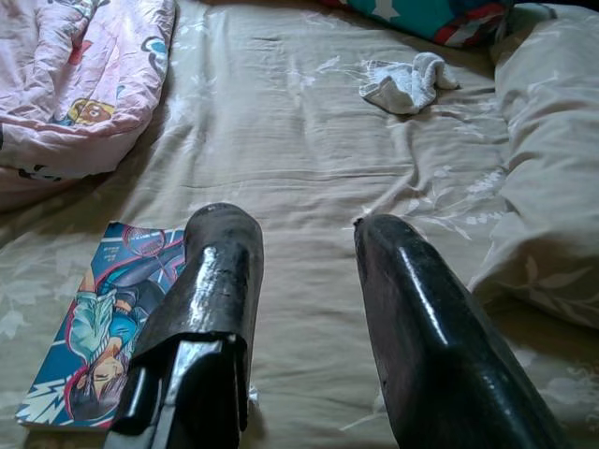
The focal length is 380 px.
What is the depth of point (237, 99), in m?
0.640
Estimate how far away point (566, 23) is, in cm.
67.5
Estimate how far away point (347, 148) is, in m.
0.570
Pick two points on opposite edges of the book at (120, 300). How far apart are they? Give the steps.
Actual size ~ 20.7 cm
Edges: (57, 429), (156, 229)
Apparent size = sqrt((156 - 57)**2 + (429 - 229)**2) = 223 px
